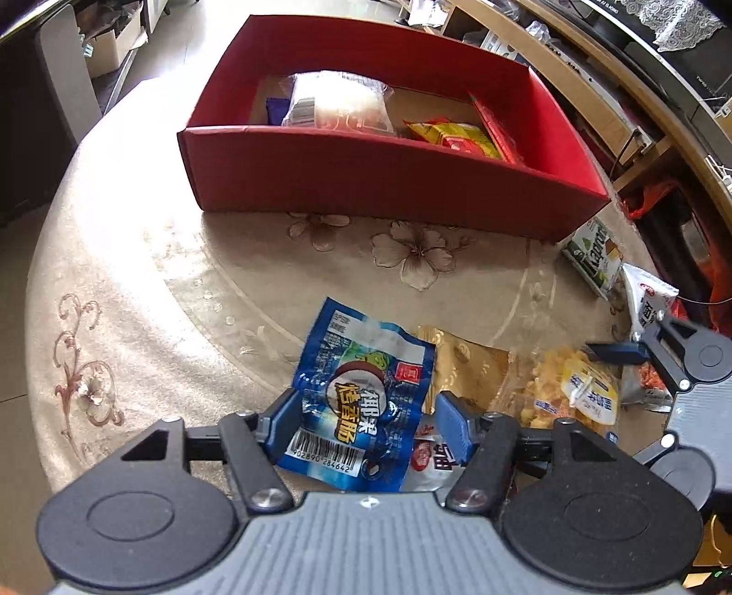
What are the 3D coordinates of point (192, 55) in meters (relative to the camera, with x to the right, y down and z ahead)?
(-0.504, -0.747, 0.652)

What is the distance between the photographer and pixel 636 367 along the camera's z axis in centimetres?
20.4

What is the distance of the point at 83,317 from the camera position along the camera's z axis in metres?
0.151

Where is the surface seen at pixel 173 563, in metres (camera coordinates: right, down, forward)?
(-0.031, 0.039, 0.037)

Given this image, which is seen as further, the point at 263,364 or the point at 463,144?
the point at 463,144

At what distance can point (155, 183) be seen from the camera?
190mm

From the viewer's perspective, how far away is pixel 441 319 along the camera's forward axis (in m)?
0.203

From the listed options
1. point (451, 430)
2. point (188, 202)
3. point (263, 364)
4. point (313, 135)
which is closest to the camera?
point (451, 430)

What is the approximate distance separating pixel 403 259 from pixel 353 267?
3.3 centimetres

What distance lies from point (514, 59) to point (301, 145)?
80.4cm

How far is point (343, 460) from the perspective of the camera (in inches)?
5.52

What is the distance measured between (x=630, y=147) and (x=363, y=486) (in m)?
0.596

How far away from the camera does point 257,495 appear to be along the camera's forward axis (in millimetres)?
60

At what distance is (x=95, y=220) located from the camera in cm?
17.1

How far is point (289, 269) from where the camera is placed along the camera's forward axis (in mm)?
191

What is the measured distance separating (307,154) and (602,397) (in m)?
0.228

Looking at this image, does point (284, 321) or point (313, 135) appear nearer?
point (313, 135)
